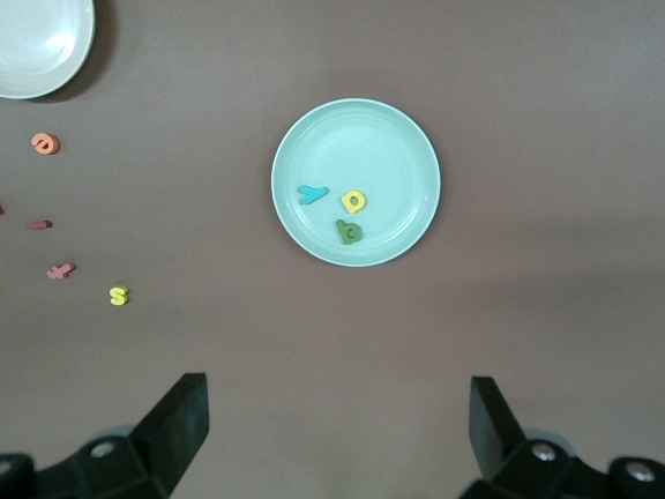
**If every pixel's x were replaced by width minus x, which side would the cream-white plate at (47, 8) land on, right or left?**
right

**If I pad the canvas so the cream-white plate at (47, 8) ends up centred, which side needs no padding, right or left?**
right

